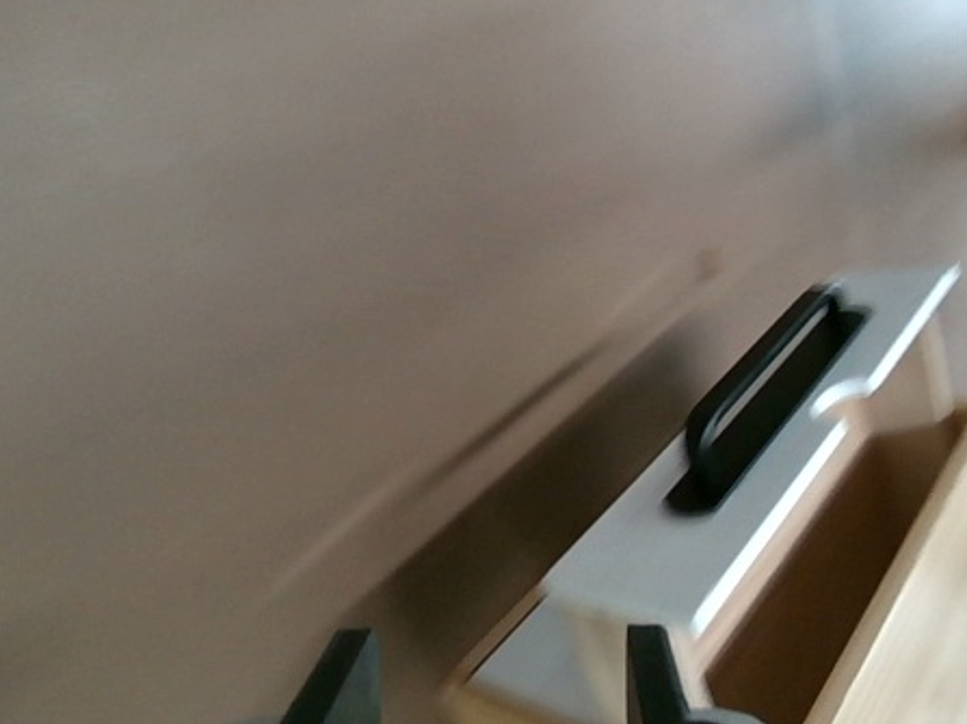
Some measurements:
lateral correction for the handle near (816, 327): right
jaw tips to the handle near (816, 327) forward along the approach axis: 0.31 m
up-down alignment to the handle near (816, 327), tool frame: 0.05 m up
